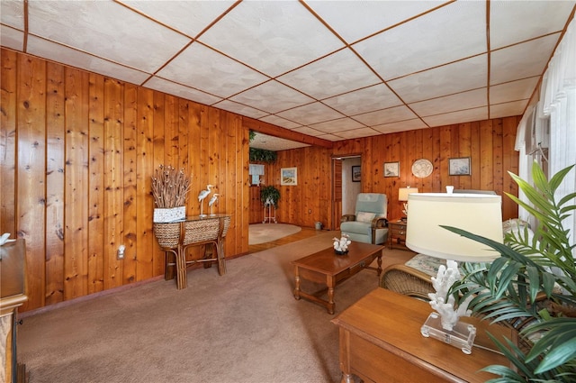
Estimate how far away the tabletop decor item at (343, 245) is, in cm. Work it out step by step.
Edges: (342, 234), (342, 254)
True size ≈ 23.7 cm
Size in pixels = 254 − 234 = 20 px
Focal length ≈ 230 px
Depth = focal length × true size ÷ size in pixels = 230 × 23.7 ÷ 20 = 272.6 cm
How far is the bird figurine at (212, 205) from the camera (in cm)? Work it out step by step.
Edges: (216, 193), (209, 214)
True size ≈ 32.7 cm
Size in pixels = √((216 − 209)² + (214 − 193)²) = 22 px
Depth = focal length × true size ÷ size in pixels = 230 × 32.7 ÷ 22 = 341.9 cm
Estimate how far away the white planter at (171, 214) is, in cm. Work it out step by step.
Edges: (153, 216), (185, 213)
True size ≈ 38.9 cm
Size in pixels = √((185 − 153)² + (216 − 213)²) = 32 px
Depth = focal length × true size ÷ size in pixels = 230 × 38.9 ÷ 32 = 279.6 cm
